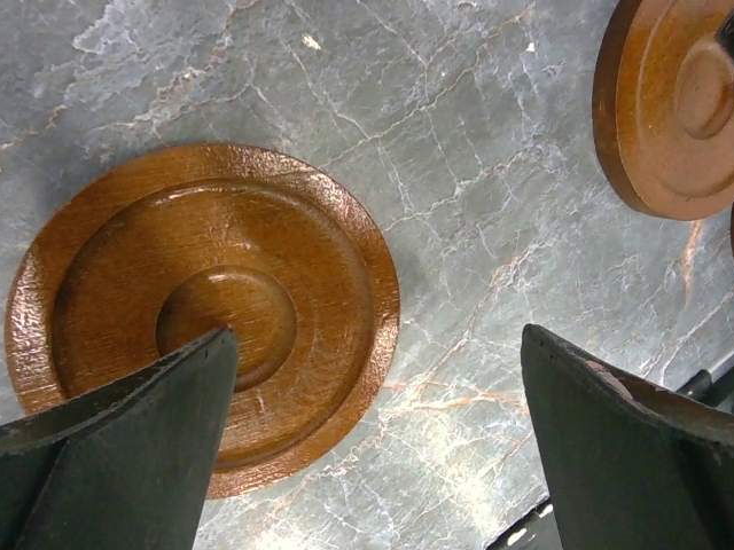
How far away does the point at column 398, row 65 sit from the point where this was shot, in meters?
About 0.156 m.

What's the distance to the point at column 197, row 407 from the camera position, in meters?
About 0.119 m.

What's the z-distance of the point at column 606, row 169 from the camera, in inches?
About 7.7 in.

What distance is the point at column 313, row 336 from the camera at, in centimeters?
About 16.0 cm.

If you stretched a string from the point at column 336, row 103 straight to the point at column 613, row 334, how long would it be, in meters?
About 0.164 m.

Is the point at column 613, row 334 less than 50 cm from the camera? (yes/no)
Yes.

